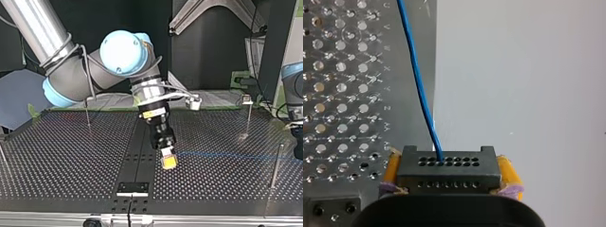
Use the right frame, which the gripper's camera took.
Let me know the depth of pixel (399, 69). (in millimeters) The camera is 289mm from pixel (399, 69).
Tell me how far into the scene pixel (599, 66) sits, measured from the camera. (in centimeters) Depth: 36.3cm.
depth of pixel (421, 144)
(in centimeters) Maybe 30.5cm.
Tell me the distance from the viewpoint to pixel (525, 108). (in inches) Somewhere near 13.6in.
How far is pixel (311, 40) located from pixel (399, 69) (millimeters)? Approximately 84mm.
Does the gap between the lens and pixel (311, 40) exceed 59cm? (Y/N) N.
